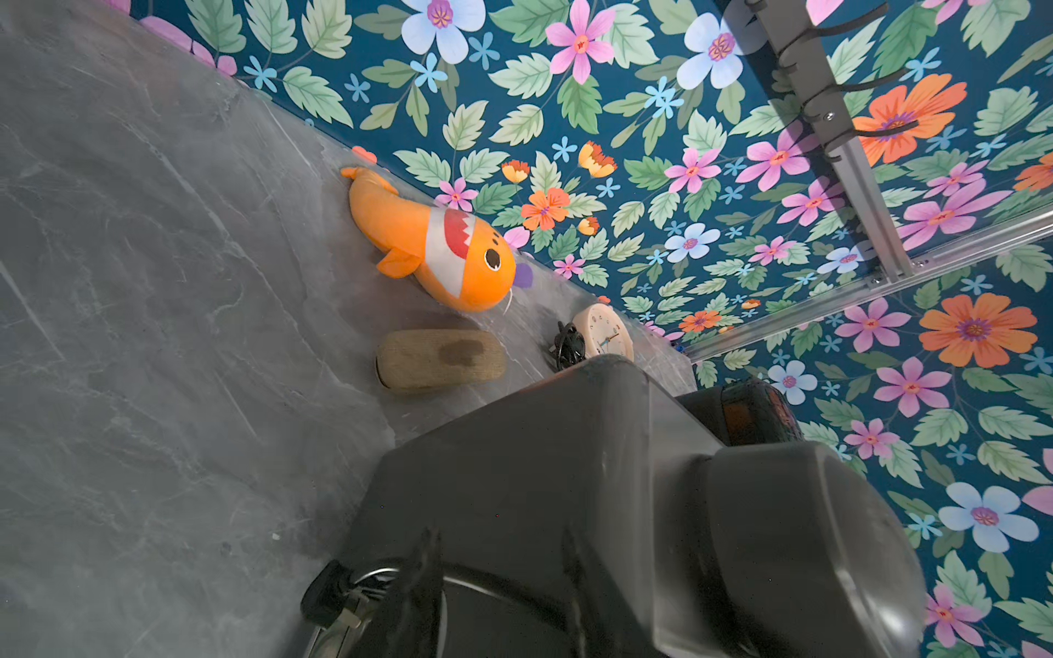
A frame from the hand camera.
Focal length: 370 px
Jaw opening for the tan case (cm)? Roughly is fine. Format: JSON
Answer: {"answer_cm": 6}
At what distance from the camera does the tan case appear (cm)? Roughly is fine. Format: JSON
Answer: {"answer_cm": 39}
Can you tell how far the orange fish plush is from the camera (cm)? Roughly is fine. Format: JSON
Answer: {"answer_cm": 39}
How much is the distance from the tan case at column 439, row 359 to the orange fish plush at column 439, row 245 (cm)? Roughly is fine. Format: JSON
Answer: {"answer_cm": 11}
